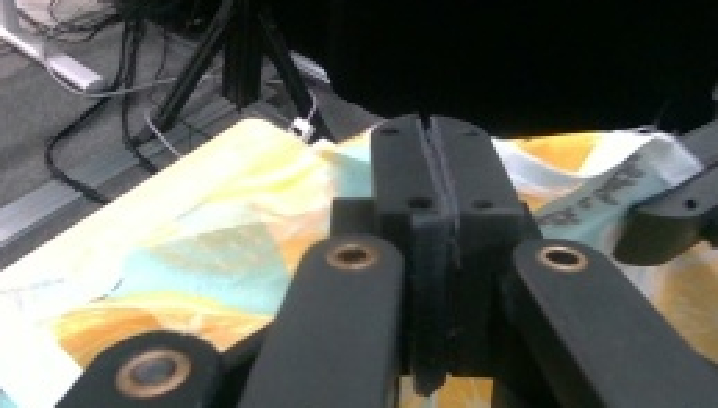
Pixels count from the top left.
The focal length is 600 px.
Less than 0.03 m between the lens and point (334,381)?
No
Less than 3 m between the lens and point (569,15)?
Yes
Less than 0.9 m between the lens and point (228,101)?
No
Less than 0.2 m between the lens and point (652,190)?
Yes
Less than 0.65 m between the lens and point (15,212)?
No
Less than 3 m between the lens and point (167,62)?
Yes
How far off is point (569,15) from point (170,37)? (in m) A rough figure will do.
1.3 m
